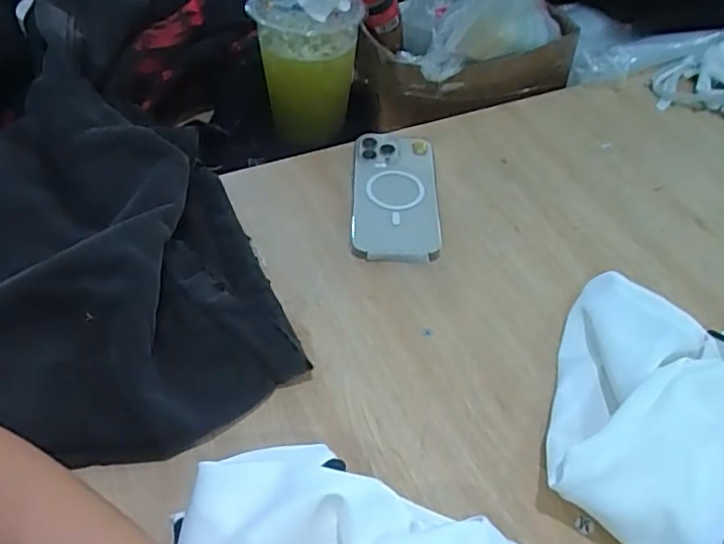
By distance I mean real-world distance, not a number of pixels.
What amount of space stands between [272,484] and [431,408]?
133 mm

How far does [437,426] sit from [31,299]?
11.30 inches

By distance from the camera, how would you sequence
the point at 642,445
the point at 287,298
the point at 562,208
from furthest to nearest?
1. the point at 562,208
2. the point at 287,298
3. the point at 642,445

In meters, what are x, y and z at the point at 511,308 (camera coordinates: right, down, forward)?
(0.121, 0.029, 0.489)

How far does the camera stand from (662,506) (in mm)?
337

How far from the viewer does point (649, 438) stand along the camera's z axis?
36.0 cm

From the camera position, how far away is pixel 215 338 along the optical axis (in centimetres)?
42.3

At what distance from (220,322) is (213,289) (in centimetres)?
3.7

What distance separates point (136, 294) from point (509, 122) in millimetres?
431

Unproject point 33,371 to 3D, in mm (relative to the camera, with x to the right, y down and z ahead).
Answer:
(-214, 65, 396)

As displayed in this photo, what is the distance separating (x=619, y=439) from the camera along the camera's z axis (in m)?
0.36

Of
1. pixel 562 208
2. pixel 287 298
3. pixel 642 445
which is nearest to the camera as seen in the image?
pixel 642 445

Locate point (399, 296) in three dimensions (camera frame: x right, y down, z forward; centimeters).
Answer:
(3.1, 2.0, 49.3)

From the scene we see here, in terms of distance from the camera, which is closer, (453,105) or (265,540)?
(265,540)

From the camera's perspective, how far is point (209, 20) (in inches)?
26.12

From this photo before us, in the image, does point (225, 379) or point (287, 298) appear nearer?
point (225, 379)

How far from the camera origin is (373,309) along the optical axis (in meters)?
0.48

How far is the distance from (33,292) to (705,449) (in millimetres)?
436

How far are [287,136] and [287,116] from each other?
0.094 ft

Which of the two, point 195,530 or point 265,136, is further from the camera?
point 265,136

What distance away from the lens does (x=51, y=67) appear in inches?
20.46

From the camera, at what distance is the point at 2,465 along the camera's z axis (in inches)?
11.39

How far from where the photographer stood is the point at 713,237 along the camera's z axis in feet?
1.76
